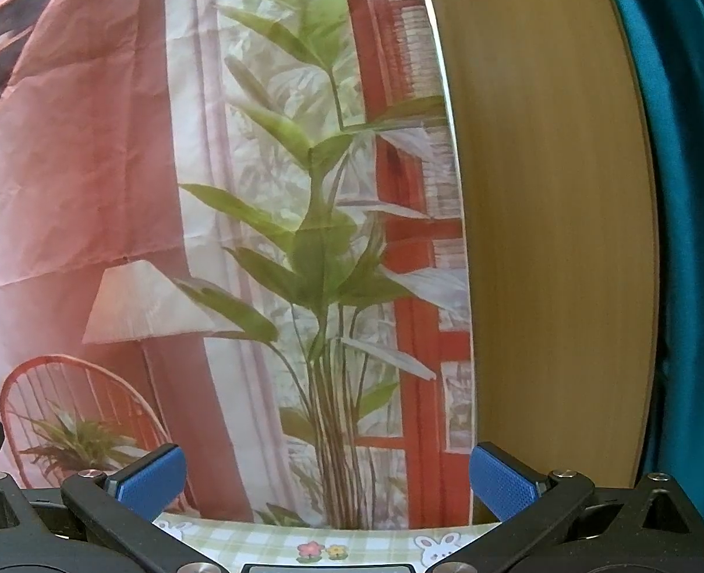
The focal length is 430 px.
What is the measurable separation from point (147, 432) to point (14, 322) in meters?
0.331

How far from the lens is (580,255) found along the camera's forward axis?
1.916ft

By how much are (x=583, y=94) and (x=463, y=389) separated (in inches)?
19.39

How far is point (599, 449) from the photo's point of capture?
600 mm

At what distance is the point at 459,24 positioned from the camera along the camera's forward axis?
0.574 metres

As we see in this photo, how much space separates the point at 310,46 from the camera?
0.558 meters

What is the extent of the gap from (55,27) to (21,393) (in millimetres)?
696

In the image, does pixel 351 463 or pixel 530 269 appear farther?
pixel 351 463

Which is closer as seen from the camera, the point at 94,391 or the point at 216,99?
the point at 216,99

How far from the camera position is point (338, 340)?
61.9 cm

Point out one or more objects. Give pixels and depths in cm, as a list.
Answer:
- wooden panel [552,228]: 59.1 cm
- green checked tablecloth [378,541]: 60.0 cm

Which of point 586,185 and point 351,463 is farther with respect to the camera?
point 351,463

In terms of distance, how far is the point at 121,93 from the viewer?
0.568 m

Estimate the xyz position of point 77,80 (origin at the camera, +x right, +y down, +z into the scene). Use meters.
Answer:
(-0.442, -0.362, 0.561)

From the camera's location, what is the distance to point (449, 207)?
58.1cm

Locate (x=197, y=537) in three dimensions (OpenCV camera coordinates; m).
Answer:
(-0.263, 0.421, 0.620)

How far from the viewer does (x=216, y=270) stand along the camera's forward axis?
608 mm

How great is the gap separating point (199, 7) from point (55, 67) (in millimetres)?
276
